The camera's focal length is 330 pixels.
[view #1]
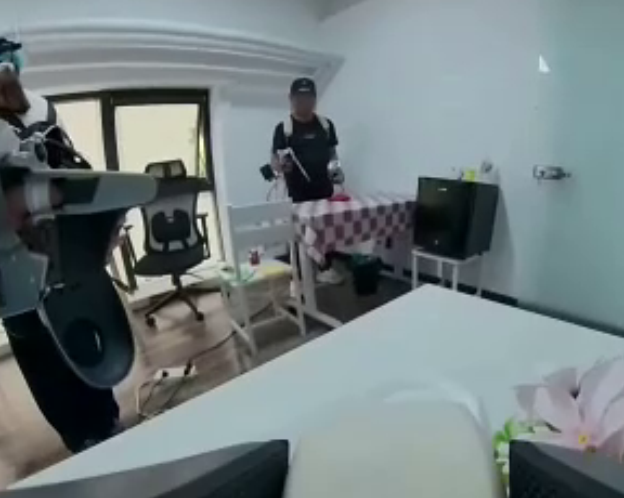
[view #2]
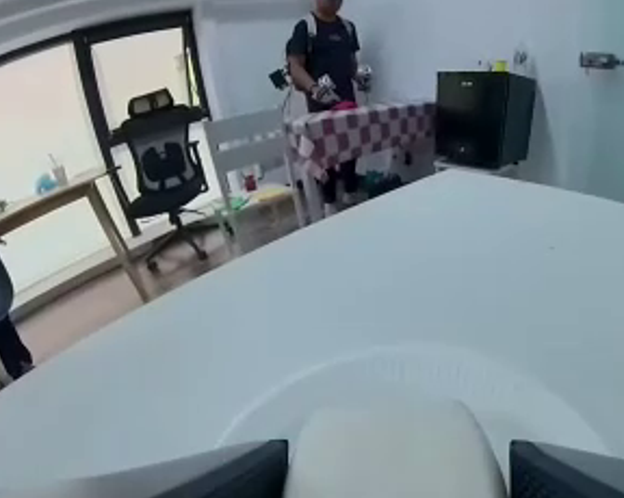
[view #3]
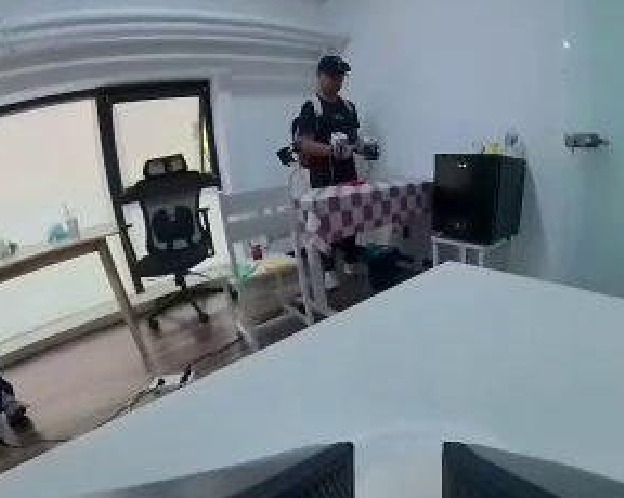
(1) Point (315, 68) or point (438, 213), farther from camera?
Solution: point (315, 68)
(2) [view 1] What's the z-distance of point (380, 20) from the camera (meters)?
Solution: 2.54
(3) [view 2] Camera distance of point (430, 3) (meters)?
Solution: 1.81
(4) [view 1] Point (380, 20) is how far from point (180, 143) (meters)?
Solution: 2.10
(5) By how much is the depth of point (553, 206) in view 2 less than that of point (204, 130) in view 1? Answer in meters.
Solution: 2.92
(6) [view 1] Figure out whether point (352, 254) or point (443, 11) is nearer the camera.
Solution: point (443, 11)
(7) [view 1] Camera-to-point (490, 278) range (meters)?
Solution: 2.12
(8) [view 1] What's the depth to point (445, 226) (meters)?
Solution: 1.96
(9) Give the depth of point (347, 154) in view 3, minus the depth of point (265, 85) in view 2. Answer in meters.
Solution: -0.69
